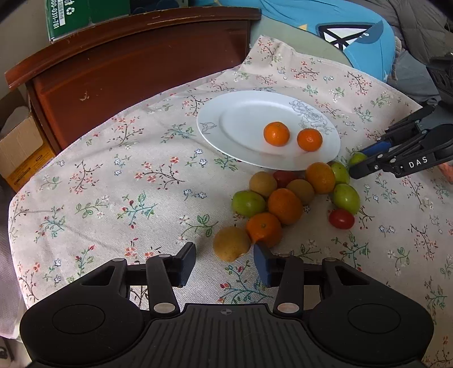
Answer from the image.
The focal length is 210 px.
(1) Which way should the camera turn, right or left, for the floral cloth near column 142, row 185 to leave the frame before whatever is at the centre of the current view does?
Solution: Right.
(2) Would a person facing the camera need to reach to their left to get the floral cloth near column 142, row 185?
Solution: No.
